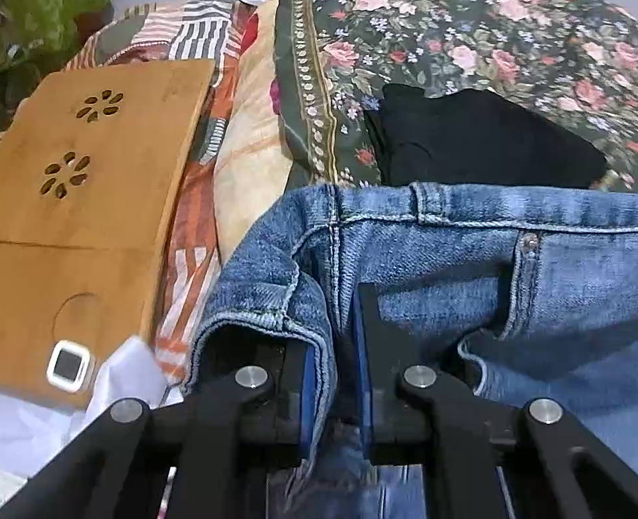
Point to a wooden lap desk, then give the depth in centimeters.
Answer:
(71,206), 40.9 centimeters

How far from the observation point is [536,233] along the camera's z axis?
12.2 centimetres

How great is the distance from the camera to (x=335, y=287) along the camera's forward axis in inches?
4.75

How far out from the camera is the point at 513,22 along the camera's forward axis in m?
0.537

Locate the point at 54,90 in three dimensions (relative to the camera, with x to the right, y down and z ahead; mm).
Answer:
(-446, -259, 529)

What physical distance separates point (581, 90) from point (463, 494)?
0.596 m

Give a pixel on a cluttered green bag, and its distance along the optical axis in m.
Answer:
[18, 14], 0.780 m

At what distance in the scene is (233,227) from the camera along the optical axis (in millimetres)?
369

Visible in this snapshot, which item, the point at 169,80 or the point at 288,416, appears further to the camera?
the point at 169,80

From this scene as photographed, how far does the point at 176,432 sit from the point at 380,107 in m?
0.446

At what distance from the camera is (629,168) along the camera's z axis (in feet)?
1.069

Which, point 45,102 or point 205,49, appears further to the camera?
point 205,49

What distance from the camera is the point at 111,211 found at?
0.410 meters

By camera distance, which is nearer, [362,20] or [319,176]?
[319,176]

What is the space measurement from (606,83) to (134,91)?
0.726 metres

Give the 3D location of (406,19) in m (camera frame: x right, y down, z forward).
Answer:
(0.128, -0.351, 0.516)

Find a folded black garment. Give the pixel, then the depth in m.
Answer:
(474, 140), 0.440 m

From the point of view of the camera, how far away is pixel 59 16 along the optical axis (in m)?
0.860

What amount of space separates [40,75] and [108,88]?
0.830 m

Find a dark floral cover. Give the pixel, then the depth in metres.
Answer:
(501, 34), 0.526 metres

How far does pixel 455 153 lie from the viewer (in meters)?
0.433
